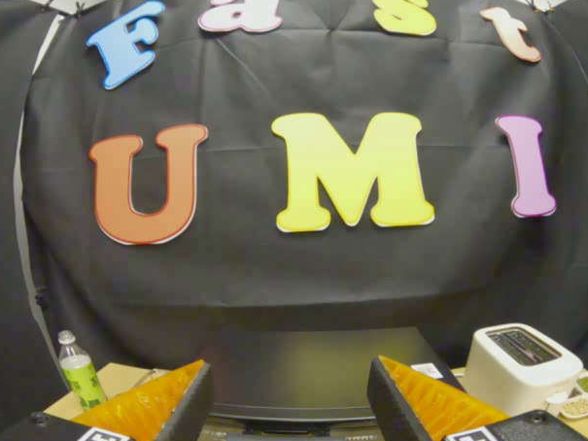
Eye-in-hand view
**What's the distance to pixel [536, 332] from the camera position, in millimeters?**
388 millimeters

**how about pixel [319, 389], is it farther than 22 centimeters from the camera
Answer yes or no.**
yes

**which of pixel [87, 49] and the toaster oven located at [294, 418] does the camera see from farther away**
pixel [87, 49]

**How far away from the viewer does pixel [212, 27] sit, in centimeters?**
73.3 centimeters

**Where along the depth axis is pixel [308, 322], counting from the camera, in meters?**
0.635 meters

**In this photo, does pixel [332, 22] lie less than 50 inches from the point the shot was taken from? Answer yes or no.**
yes

